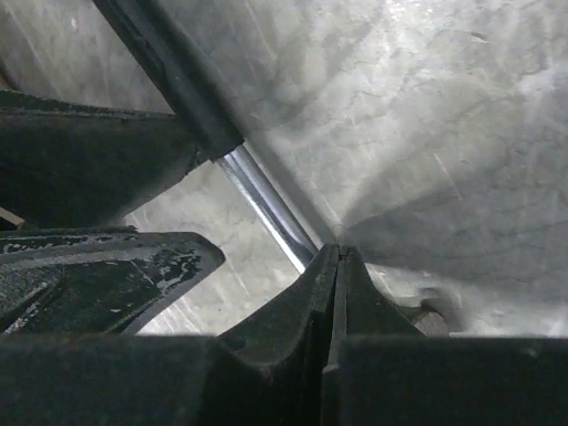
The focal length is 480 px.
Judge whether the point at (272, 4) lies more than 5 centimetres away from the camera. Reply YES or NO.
YES
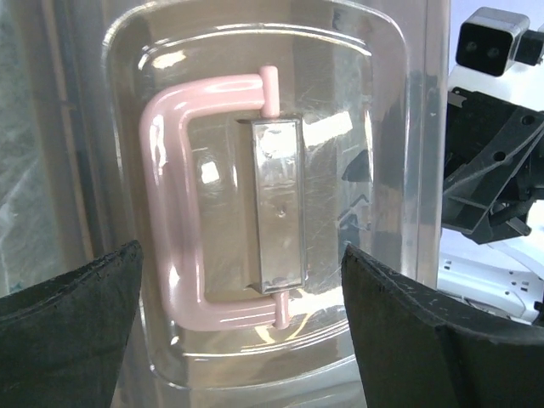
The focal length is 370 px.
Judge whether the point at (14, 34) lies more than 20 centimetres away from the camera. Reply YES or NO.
YES
